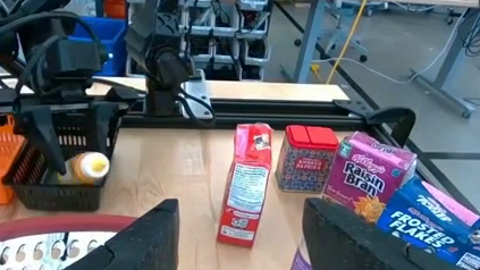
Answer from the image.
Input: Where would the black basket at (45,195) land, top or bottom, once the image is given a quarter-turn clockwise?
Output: top
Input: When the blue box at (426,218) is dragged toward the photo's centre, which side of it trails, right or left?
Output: right
